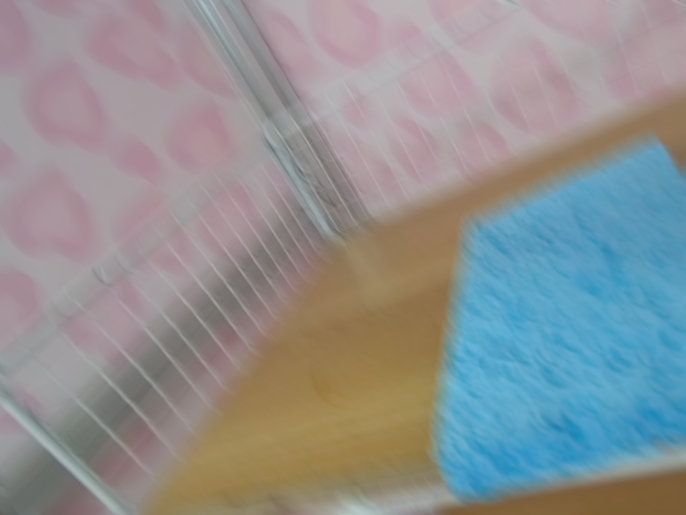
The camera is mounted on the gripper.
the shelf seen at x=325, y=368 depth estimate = 23 cm.
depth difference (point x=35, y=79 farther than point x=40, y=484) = 8 cm.
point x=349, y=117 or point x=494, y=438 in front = Point x=494, y=438.
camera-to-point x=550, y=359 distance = 13 cm.
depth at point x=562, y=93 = 45 cm.
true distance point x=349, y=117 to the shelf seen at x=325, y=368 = 40 cm.
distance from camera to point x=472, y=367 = 15 cm.
